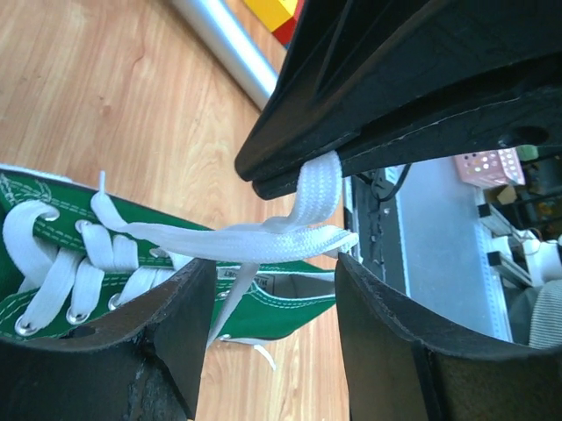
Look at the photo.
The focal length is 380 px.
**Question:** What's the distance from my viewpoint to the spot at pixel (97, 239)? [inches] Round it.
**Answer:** 6 inches.

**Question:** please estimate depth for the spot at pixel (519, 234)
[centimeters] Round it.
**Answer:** 96 centimeters.

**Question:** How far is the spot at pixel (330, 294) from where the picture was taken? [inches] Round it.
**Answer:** 10 inches.

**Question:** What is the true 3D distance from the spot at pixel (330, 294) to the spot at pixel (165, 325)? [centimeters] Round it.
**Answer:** 18 centimeters.

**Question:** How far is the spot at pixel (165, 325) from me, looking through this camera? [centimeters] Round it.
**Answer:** 8 centimeters.

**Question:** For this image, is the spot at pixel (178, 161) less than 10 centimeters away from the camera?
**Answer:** No.

